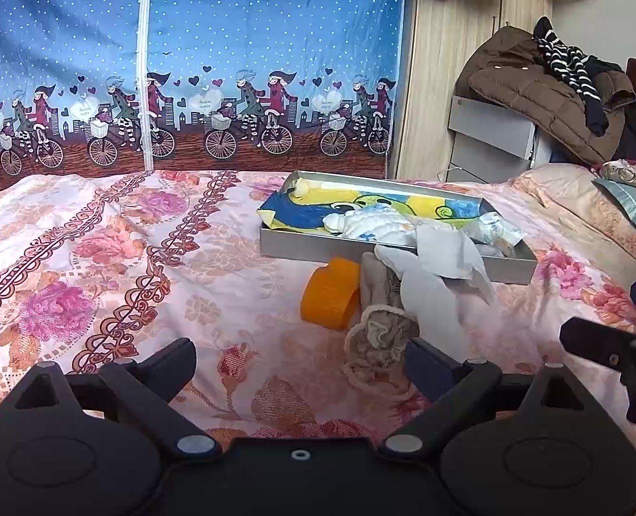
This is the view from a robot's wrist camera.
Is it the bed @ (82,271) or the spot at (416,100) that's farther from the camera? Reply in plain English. The spot at (416,100) is more distant.
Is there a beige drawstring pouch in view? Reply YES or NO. YES.
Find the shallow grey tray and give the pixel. (296,245)
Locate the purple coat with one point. No purple coat in view, so I can't say.
